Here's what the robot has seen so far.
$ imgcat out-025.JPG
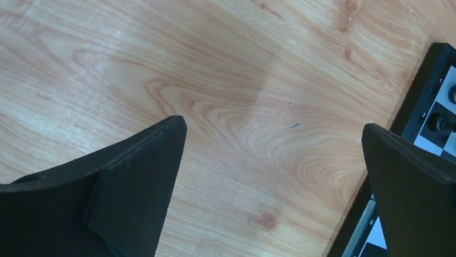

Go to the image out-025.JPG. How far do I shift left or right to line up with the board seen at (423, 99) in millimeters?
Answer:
Just about 121 mm right.
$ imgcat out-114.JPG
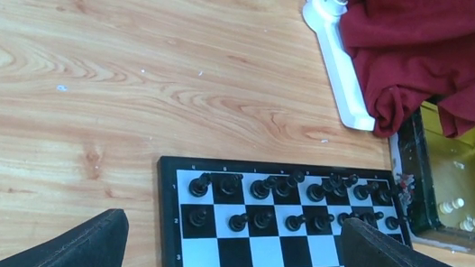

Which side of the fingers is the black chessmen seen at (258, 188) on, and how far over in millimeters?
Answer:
Roughly 21 mm right for the black chessmen seen at (258, 188).
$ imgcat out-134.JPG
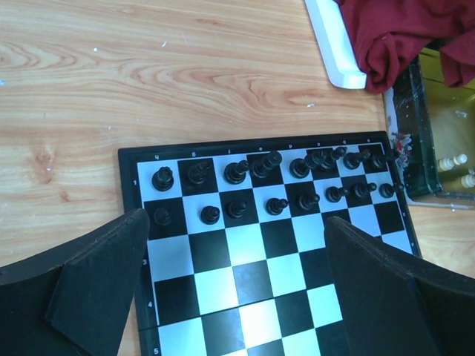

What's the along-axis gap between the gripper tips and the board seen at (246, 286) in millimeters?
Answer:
Roughly 21 mm ahead of the tips.
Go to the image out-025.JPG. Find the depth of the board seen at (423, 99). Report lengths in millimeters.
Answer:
250 mm from the camera.
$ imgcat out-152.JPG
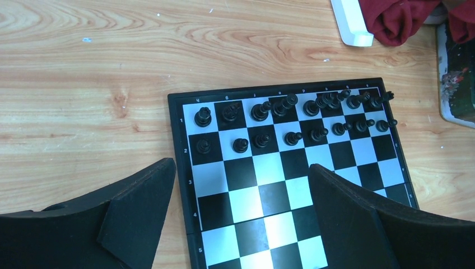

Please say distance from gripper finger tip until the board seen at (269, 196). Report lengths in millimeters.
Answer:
Around 117 mm to the board seen at (269, 196).
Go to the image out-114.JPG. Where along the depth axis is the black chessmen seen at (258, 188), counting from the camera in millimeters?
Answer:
It's roughly 373 mm from the lens.
